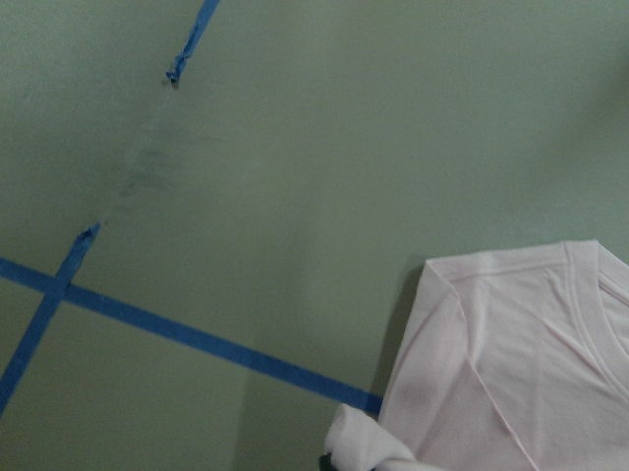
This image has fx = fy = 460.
Input: Quick one: depth of the point at (74, 200), in cm? A rough figure will do. Return JSON.
Output: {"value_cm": 28}
Input: Say whether the point at (175, 233) is located less than 12 centimetres from the camera that shot this. Return JSON.
Output: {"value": false}
Input: Tell me the distance from the camera to the point at (470, 244). Use cm. A rough figure will do. Return JSON.
Output: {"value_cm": 29}
Input: how far is it the point at (510, 147) to the point at (175, 233)
Use cm. A rough figure will do. Return JSON.
Output: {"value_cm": 23}
Input: How far from the point at (74, 200) is the point at (80, 113), in cm? A rough figure will do. Return JSON.
Output: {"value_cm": 6}
Input: I'd like to know the distance between the point at (389, 90) and the point at (86, 157). Use cm. A rough figure will do. Return JSON.
Output: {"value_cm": 21}
Input: Distance of the point at (80, 113) from the lens, in cm? A rough figure will do. Return JSON.
Output: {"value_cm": 30}
